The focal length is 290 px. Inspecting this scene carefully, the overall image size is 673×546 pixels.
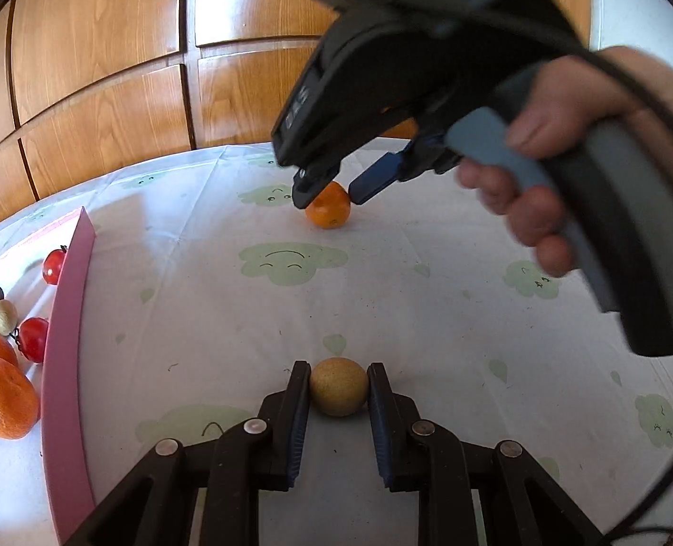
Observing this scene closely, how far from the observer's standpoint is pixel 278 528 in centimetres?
7.0

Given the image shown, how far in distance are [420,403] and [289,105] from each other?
0.137 metres

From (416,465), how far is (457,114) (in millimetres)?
110

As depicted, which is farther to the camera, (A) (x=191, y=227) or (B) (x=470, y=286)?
(A) (x=191, y=227)

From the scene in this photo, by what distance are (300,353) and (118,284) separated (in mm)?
138

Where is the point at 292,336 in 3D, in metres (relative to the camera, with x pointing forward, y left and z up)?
(0.139, 0.021, -0.031)

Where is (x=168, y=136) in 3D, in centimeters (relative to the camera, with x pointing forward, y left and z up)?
(36.7, 26.2, 22.0)

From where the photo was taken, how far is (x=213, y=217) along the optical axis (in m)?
0.223

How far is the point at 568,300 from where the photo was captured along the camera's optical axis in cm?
16.9

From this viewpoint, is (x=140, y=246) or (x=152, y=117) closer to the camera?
(x=140, y=246)

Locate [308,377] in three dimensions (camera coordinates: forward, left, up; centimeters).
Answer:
(10.4, 1.1, -3.9)

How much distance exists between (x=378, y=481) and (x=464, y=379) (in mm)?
64

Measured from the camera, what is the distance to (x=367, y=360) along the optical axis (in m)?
0.130

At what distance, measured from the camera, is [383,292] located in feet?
0.544

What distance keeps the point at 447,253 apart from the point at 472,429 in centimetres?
12.9

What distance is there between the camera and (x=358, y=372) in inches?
4.15

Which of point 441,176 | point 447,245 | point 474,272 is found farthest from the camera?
point 441,176

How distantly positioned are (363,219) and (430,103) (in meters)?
0.146

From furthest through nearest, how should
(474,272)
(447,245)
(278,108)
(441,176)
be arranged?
(278,108), (441,176), (447,245), (474,272)

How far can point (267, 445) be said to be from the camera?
67 mm

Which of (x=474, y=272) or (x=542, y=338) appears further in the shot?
(x=474, y=272)

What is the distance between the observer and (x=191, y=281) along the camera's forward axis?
165 millimetres

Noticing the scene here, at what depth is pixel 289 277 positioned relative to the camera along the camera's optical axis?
0.172m
